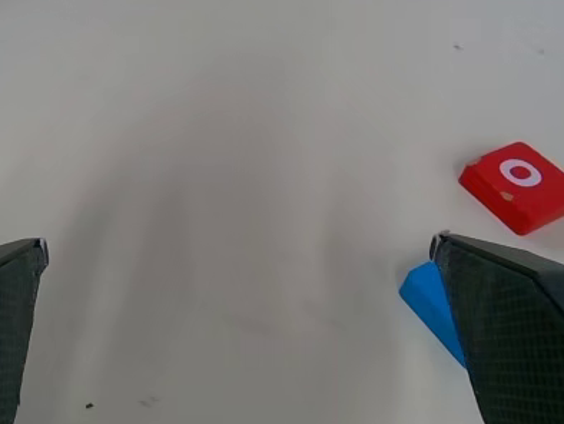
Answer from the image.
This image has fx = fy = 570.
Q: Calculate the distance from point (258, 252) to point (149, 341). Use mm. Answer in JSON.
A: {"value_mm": 45}
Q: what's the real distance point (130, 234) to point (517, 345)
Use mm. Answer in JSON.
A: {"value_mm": 120}
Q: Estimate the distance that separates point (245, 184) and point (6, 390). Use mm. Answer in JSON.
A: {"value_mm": 123}
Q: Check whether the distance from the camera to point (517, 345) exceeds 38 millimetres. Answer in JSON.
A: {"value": true}
